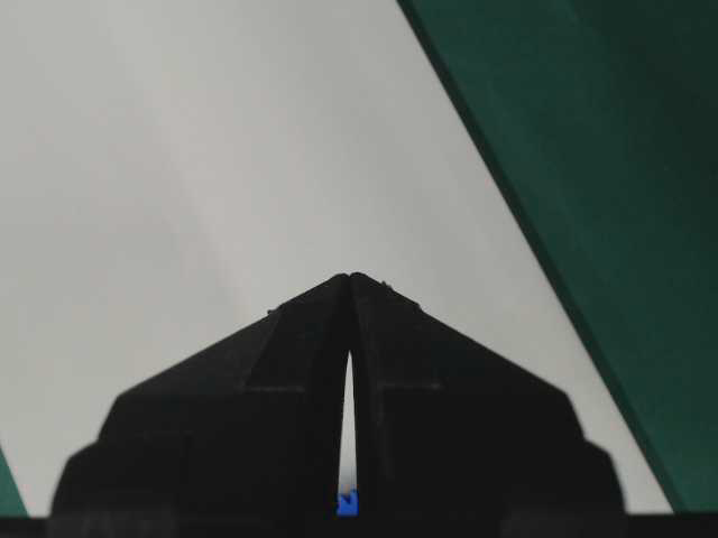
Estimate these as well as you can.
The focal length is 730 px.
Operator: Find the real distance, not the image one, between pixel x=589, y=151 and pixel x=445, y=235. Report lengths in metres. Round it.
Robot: 0.07 metres.
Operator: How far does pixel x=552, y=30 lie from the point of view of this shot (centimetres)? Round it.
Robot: 32 centimetres.
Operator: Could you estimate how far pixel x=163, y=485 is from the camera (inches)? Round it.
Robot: 3 inches.
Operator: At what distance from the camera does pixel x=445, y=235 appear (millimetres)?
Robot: 308 millimetres.
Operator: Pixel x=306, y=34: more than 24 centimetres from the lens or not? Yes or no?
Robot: Yes.
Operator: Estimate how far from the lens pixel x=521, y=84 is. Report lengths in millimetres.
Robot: 321 millimetres.
